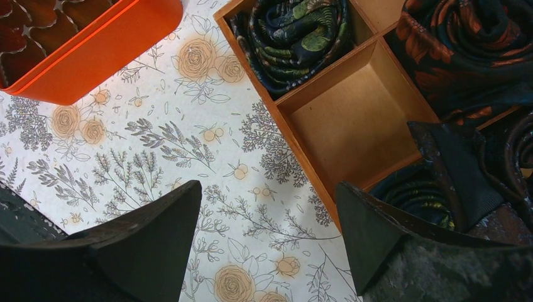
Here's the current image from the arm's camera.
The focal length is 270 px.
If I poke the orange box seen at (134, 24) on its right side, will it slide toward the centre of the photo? no
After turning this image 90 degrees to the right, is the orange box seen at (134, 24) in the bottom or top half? top
